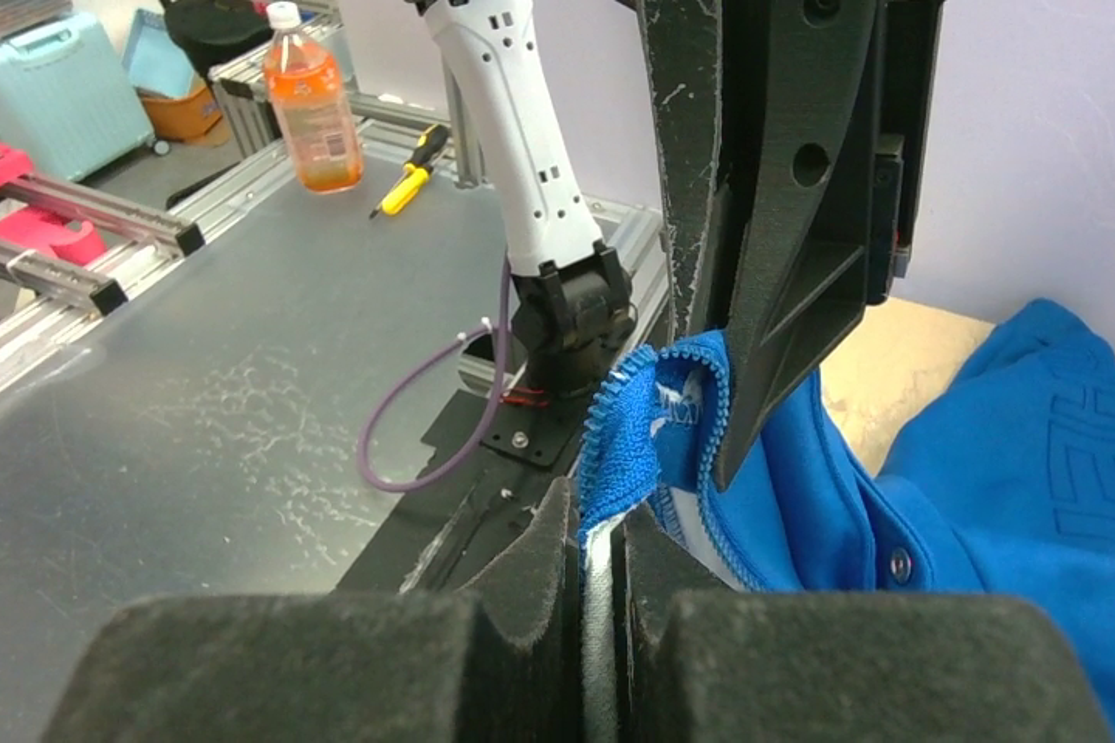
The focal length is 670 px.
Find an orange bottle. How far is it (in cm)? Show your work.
Position in the image: (307, 96)
Edge pixels: (274, 106), (342, 86)
Apparent size = sqrt((342 - 274)^2 + (106 - 86)^2) = 71 px
True size ≈ 9.0 cm
Distance from the camera = focal length * true size / apparent size = 670 * 9.0 / 71 = 84.9 cm
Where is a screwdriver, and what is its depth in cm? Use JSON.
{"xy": [417, 169], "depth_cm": 95.6}
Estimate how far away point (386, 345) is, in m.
0.722
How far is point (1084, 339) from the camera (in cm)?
65.4
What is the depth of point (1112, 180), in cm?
60.0
